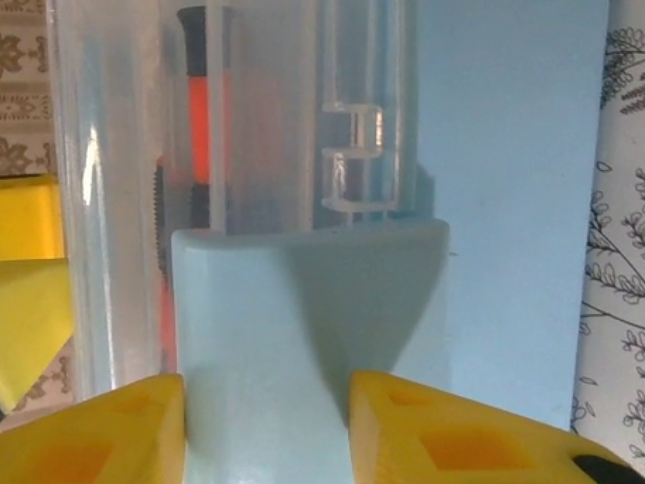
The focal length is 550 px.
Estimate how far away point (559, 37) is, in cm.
12.8
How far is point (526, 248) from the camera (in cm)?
13.1
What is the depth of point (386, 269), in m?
0.092
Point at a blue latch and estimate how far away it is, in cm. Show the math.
Pixel: (293, 331)
Edges: (182, 374), (448, 358)
Size in the image = sqrt((448 - 182)^2 + (374 - 358)^2) = 266 px
Actual size: about 4.6 cm
Depth = focal length * actual size / size in the image = 550 * 4.6 / 266 = 9.5 cm
